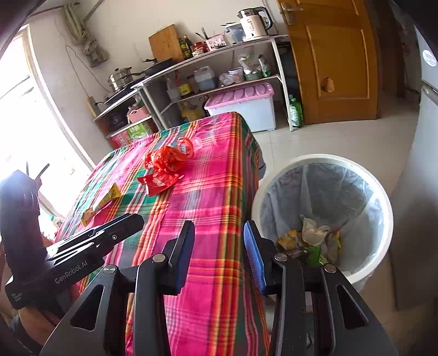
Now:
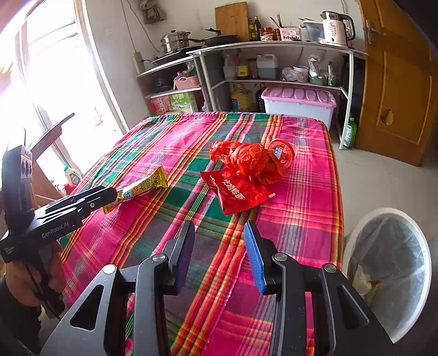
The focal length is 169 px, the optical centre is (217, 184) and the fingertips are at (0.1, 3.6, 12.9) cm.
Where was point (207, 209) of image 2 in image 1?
[143, 200]
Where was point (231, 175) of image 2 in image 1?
[158, 174]
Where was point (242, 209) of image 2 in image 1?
[160, 191]
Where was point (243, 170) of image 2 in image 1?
[159, 167]
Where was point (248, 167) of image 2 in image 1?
[160, 163]
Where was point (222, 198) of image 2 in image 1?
[149, 189]
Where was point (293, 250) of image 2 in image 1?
[193, 206]
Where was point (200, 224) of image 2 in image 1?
[139, 209]
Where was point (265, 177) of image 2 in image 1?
[172, 165]
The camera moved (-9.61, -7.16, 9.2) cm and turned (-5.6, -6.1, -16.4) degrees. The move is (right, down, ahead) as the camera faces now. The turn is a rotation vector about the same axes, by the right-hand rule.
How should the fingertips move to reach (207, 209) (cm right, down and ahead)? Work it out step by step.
Same point in image 1: (143, 200)
Lens distortion: small
Without the rotation = (143, 200) rotated by (5.6, 6.1, 16.4) degrees = (164, 165)
Shift in y = 165 − 209 = -44 px
Pixels from centre = 165 − 184 = -19 px
Depth = (focal length × move down − pixels from centre × move ahead) / shift = (169 × (-7.16) − (-19) × 9.2) / (-44) = (-1210.04 − (-174.8)) / (-44) = -1035.24 / (-44) = 23.5 cm
Right of the camera = (x − centre x) × depth / focal length = (207 − 217) × 23.5 / 169 = -1.4 cm
Down from the camera = (y − centre y) × depth / focal length = (209 − 184) × 23.5 / 169 = 3.5 cm
Offset = (right, down, depth) − fingertips = (-1.4, 3.5, 23.5) − (0.1, 3.6, 12.9) = (-1.5, -0.1, 10.6) cm
If I closed now, would that point be between the fingertips? no
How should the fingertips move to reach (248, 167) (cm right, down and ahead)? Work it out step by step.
Same point in image 1: (160, 163)
Lens distortion: too large to triangulate
Estimated depth ≈ 21.7 cm
Right of the camera = (x − centre x) × depth / focal length = (248 − 217) × 21.7 / 169 = 4.0 cm
Down from the camera = (y − centre y) × depth / focal length = (167 − 184) × 21.7 / 169 = -2.2 cm
Offset = (right, down, depth) − fingertips = (4.0, -2.2, 21.7) − (0.1, 3.6, 12.9) = (3.9, -5.8, 8.8) cm
If I closed now, would that point be between the fingertips? no
